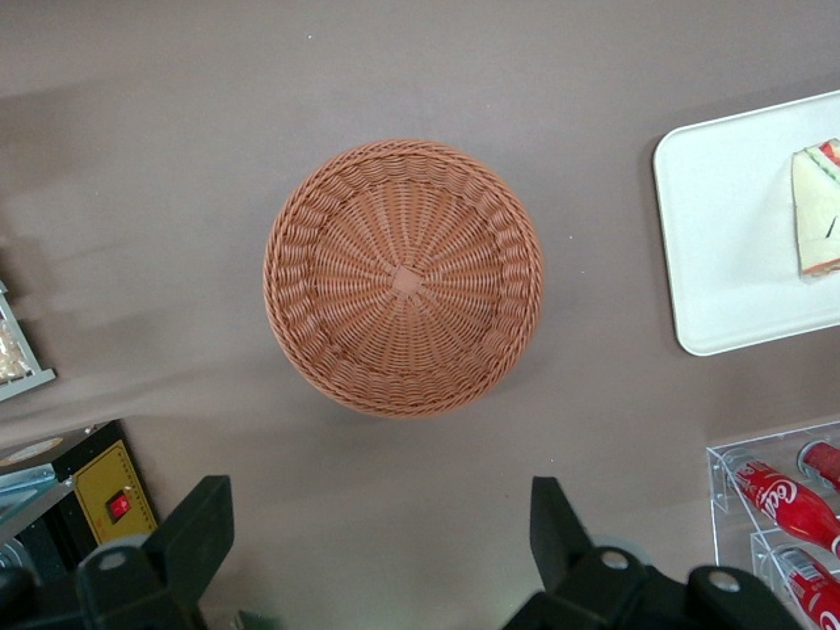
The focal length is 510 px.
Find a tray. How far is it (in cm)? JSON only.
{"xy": [727, 236], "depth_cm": 58.4}
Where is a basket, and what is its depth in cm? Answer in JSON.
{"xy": [402, 277], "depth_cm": 57.1}
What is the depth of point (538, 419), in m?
0.623
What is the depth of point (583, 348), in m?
0.607
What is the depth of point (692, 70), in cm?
55.0
